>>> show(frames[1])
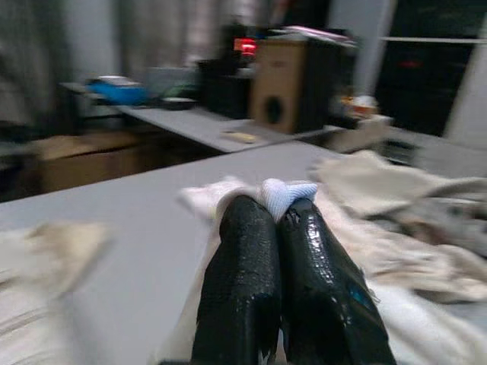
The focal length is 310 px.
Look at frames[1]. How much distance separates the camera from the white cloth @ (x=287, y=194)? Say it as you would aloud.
nine centimetres
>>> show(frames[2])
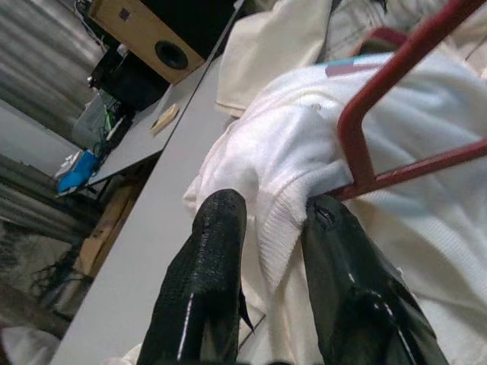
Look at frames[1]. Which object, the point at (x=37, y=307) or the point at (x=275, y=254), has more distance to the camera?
the point at (x=37, y=307)
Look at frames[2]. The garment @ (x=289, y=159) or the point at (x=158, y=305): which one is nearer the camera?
the point at (x=158, y=305)
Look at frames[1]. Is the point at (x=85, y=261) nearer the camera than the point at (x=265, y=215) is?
no
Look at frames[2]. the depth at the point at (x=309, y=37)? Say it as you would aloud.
thirty-six centimetres
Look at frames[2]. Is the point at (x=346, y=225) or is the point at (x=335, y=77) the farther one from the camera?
the point at (x=335, y=77)
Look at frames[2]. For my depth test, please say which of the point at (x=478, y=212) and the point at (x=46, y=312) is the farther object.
the point at (x=46, y=312)
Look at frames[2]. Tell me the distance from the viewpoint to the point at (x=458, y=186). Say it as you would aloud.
twelve centimetres
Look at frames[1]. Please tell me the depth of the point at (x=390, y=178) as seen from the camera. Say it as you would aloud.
sixty-one centimetres
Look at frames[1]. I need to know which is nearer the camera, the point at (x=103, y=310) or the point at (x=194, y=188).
the point at (x=103, y=310)
